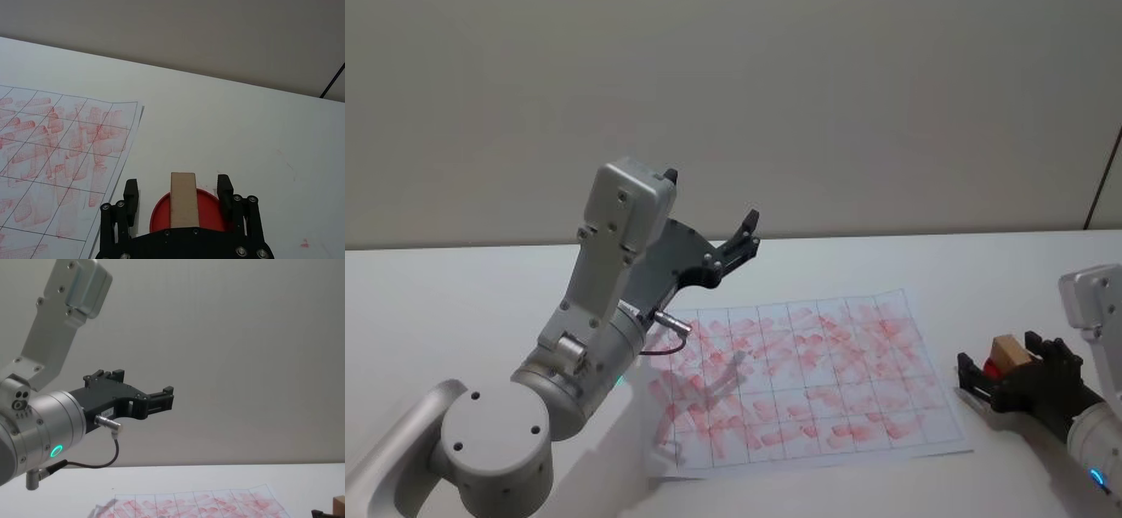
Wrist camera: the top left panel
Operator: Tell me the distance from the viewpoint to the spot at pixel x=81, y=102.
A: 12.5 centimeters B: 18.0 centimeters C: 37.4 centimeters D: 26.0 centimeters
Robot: D
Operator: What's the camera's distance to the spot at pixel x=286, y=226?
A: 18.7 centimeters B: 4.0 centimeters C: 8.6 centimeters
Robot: A
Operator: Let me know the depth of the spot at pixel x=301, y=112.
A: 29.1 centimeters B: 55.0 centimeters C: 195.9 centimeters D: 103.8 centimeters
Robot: A
